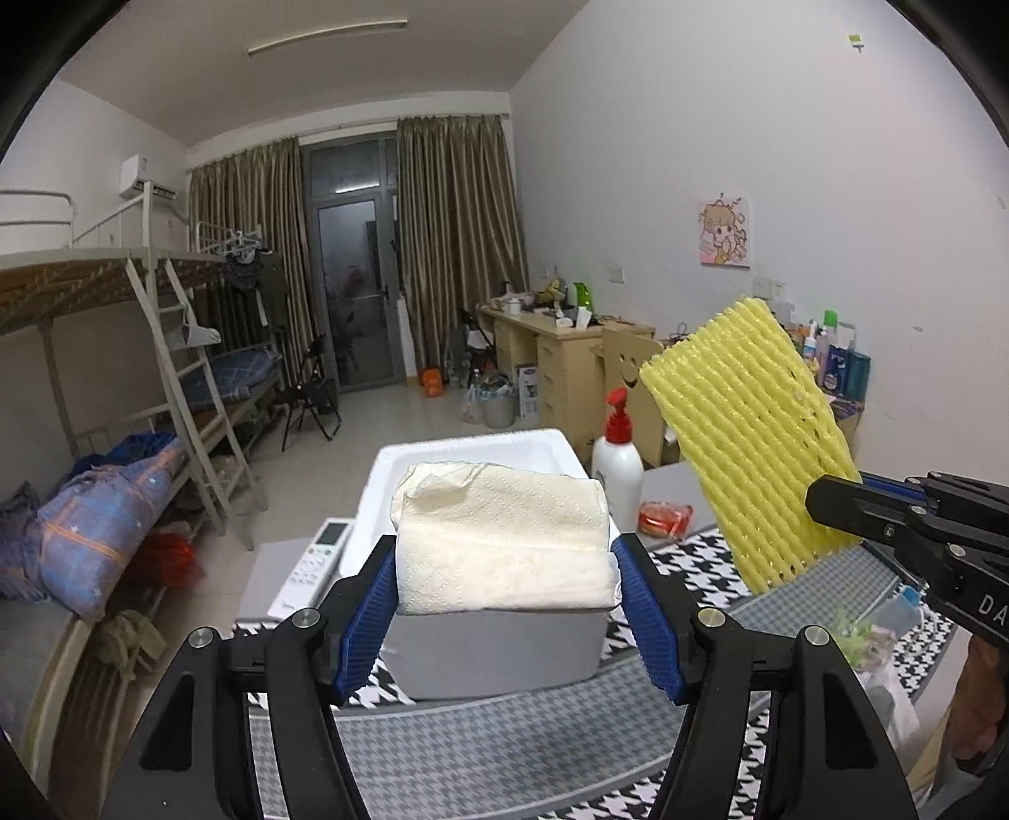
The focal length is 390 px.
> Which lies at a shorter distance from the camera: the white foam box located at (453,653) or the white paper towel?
the white paper towel
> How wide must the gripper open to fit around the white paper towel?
roughly 44 mm
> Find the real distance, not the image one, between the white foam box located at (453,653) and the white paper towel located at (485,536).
roughly 181 mm
